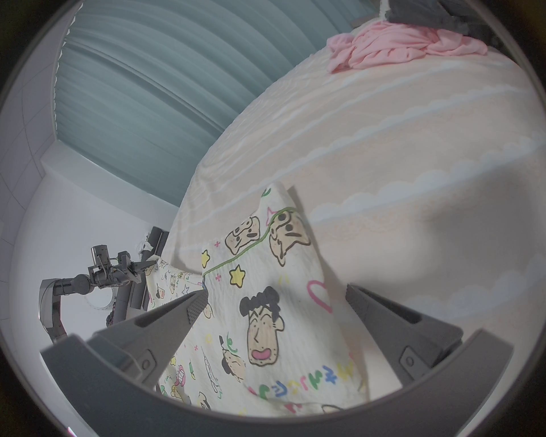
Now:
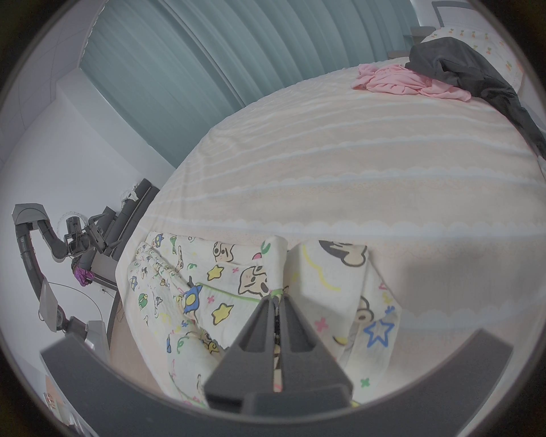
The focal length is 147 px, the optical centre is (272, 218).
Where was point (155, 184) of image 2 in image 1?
[164, 228]
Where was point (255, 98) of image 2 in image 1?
[230, 119]
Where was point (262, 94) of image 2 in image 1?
[236, 112]
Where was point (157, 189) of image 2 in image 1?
[167, 232]
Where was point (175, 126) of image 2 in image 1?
[166, 170]
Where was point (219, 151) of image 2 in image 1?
[200, 203]
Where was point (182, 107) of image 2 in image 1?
[165, 150]
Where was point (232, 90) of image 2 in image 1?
[206, 118]
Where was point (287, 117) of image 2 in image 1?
[258, 142]
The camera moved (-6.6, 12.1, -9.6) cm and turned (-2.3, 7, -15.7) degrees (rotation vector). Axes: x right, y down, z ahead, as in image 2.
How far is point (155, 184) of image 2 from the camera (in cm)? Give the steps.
Same point in image 1: (164, 228)
Lens distortion: too large to triangulate
Depth by eye ~ 183.7 cm
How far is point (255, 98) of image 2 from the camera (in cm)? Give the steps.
Same point in image 1: (230, 119)
Lens distortion: too large to triangulate
Depth by eye ~ 110.2 cm
